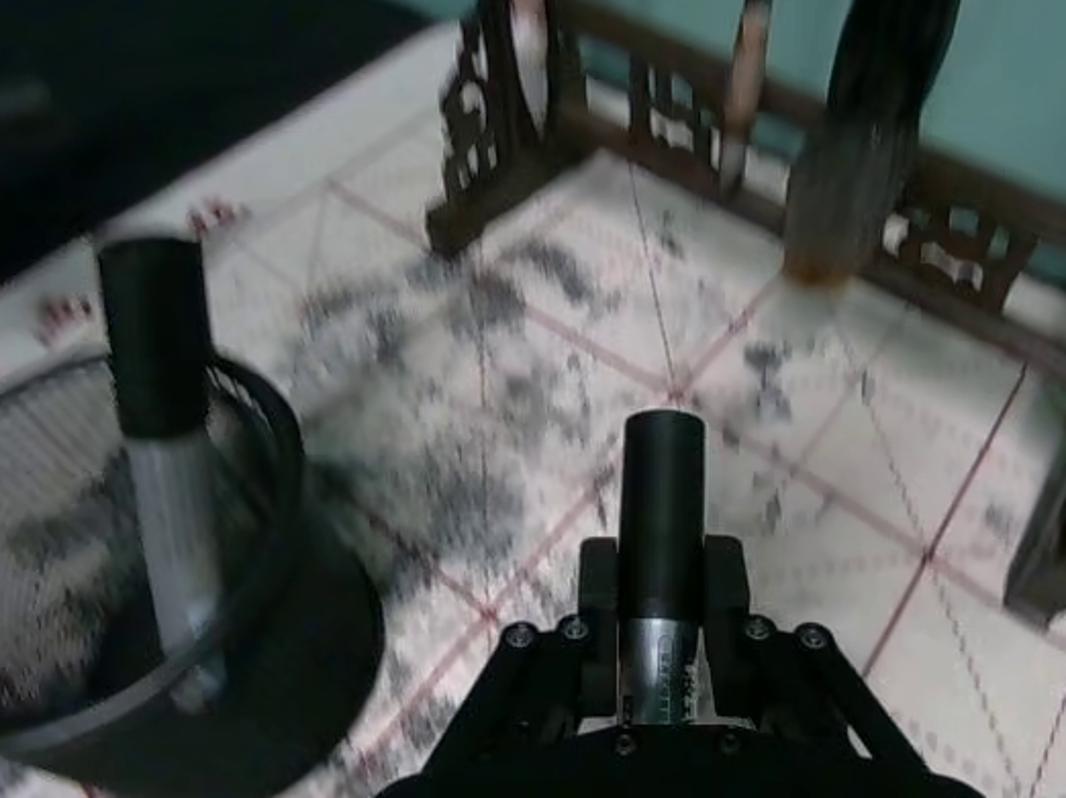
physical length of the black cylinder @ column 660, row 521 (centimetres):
4.0
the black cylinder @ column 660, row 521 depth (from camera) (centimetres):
16.0
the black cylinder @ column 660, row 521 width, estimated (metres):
0.017
